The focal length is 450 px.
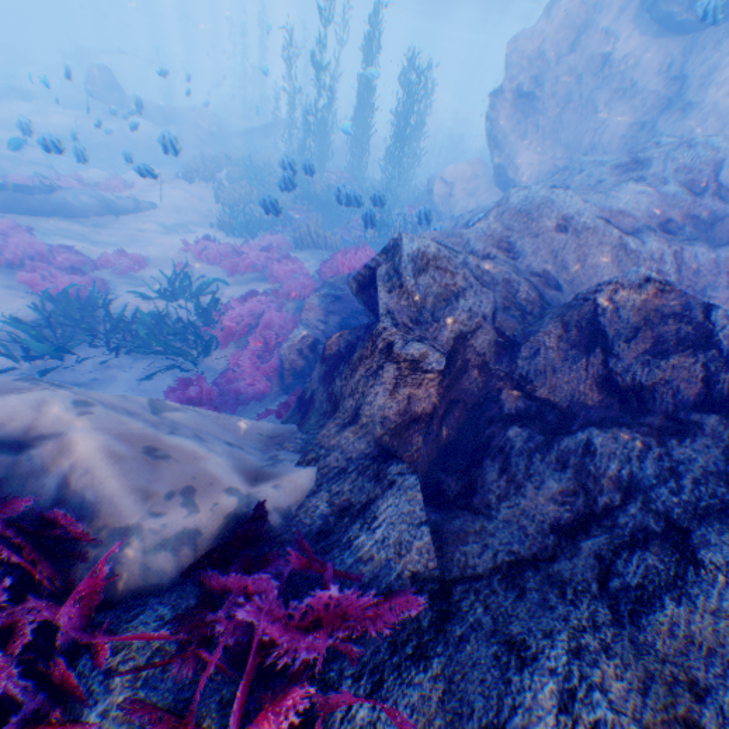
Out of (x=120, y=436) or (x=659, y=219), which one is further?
(x=659, y=219)

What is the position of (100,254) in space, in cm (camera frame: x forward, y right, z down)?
(1304, -736, -310)

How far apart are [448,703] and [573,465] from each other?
2.22 meters

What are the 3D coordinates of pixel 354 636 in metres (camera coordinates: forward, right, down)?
(2.56, -0.04, 1.52)

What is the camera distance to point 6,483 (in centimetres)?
293

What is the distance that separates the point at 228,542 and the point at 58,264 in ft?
34.3

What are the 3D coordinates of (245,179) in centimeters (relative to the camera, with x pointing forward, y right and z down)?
(1911, -496, -784)

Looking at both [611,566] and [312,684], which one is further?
[611,566]

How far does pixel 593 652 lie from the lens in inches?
87.5

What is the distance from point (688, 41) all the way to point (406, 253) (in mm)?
15026

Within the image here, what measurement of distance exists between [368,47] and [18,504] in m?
20.3

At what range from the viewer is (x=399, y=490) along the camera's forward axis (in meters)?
3.50

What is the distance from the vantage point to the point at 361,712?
218cm

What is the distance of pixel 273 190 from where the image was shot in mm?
19203

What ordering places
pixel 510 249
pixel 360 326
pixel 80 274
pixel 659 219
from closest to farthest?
pixel 360 326
pixel 510 249
pixel 659 219
pixel 80 274

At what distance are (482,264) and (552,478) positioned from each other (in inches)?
114

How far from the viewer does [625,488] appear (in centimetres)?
338

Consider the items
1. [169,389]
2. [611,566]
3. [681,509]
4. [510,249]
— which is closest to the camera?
[611,566]

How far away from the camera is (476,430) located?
4804 millimetres

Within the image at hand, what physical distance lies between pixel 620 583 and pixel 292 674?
1960 mm

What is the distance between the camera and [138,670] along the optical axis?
2.36 meters

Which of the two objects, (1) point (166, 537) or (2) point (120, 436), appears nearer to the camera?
(1) point (166, 537)

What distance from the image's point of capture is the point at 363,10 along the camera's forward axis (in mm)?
58570
